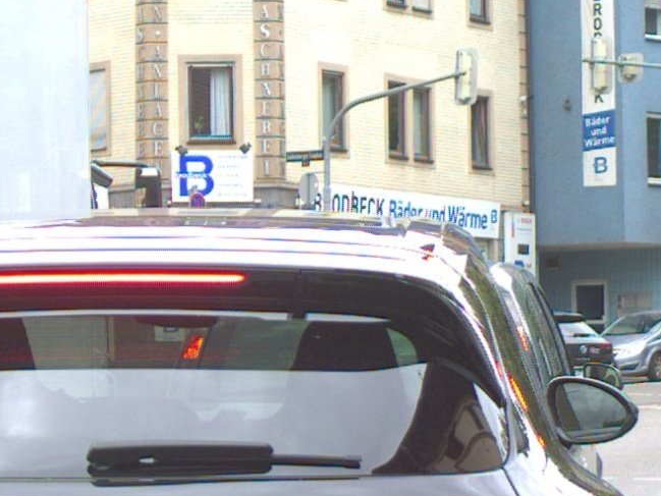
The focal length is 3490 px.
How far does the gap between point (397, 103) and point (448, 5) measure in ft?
10.4

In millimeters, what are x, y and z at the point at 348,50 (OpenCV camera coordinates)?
(361, -3955, 70738)

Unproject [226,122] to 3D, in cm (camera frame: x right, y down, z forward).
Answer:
(-206, -246, 6933)

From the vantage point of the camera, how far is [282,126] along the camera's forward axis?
69.2 meters

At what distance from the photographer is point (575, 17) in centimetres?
7910

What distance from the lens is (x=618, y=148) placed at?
78.4 m

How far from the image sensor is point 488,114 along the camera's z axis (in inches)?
2998

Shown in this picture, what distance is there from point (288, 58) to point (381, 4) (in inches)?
144

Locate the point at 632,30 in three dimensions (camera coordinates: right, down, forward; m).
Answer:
(6.75, -4.84, 78.41)

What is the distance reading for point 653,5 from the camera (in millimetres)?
78250

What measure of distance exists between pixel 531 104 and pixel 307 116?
1020 cm

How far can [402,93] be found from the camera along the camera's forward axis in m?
72.7

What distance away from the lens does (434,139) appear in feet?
243

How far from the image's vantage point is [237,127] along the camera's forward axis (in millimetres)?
74334

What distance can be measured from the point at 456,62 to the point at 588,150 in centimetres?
536

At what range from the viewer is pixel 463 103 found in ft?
247

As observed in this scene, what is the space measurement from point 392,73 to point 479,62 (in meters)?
3.97
